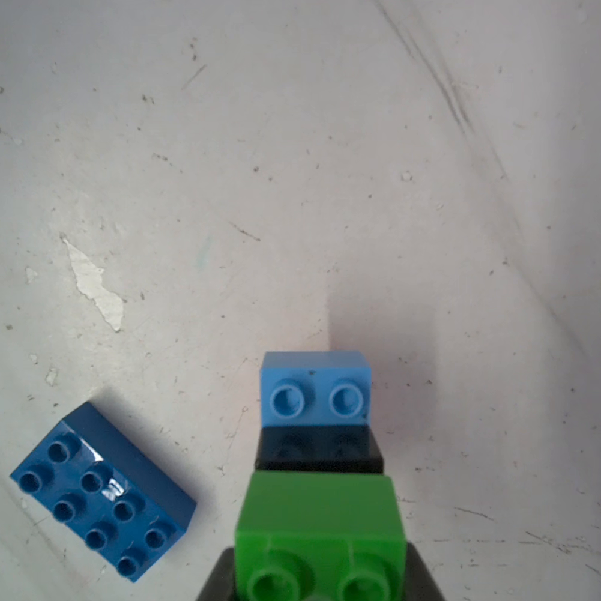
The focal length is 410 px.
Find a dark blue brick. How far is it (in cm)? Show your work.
Location: (106, 492)
Endpoints: (46, 437), (166, 550)
Size in pixels = sqrt((166 - 46)^2 + (550 - 437)^2) = 165 px
Real size: about 6.2 cm
Depth = focal length * real size / size in pixels = 410 * 6.2 / 165 = 15.4 cm
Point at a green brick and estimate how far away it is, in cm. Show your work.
Location: (318, 528)
Endpoints: (236, 576), (402, 581)
Size in pixels = sqrt((402 - 236)^2 + (581 - 576)^2) = 166 px
Real size: about 2.9 cm
Depth = focal length * real size / size in pixels = 410 * 2.9 / 166 = 7.2 cm
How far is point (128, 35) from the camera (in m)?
0.146
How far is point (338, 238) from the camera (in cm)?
16.2
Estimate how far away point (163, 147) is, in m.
0.154
